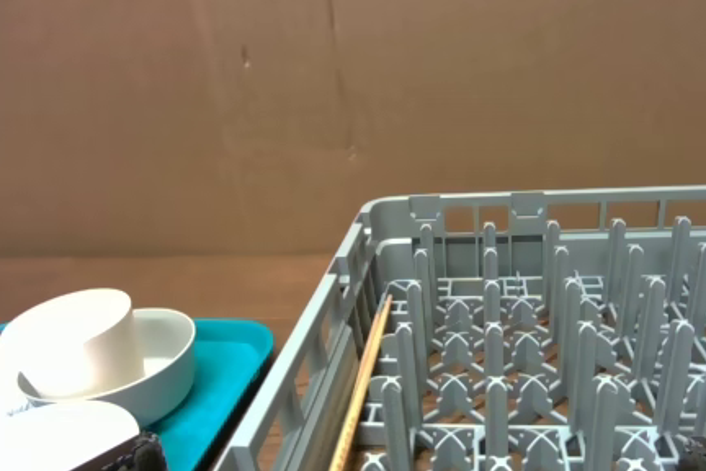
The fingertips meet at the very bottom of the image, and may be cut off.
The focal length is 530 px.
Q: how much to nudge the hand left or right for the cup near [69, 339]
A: left 22.3 centimeters
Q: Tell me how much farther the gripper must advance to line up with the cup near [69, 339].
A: about 21.2 centimeters
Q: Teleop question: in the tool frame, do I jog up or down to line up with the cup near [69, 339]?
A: down
